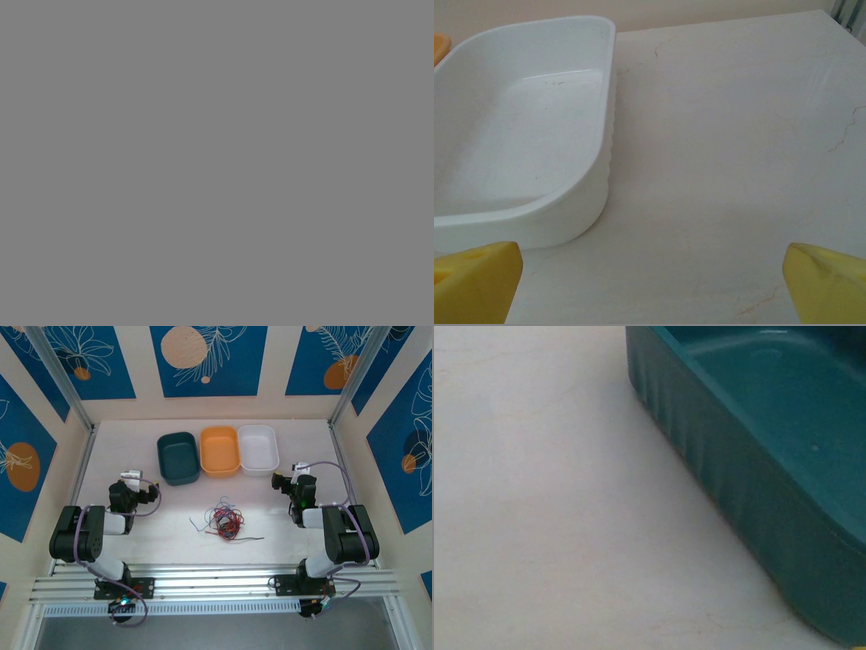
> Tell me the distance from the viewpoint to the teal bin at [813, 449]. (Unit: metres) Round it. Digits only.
0.24
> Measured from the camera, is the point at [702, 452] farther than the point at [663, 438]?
no
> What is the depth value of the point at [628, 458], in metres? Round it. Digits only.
0.23
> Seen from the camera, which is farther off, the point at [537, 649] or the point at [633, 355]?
point at [633, 355]
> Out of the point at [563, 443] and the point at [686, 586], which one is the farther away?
point at [563, 443]
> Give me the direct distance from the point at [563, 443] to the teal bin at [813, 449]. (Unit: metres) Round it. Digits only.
0.13
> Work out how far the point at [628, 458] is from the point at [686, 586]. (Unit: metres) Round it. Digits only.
0.08
